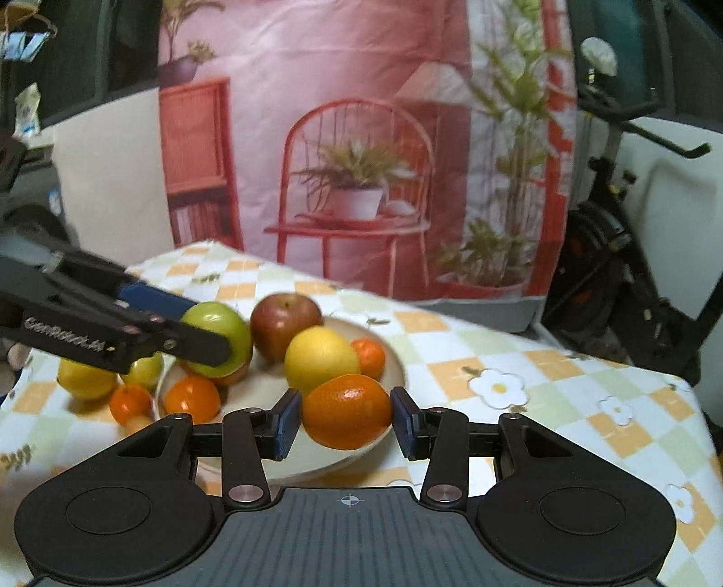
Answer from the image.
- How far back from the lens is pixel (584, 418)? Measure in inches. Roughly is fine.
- 9 inches
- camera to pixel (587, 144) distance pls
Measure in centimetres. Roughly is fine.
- 84 centimetres
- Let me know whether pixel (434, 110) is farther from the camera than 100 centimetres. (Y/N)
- N
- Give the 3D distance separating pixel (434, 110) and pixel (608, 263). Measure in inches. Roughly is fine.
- 28 inches
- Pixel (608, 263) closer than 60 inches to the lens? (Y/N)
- Y
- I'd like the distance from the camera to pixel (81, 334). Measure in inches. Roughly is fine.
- 4 inches
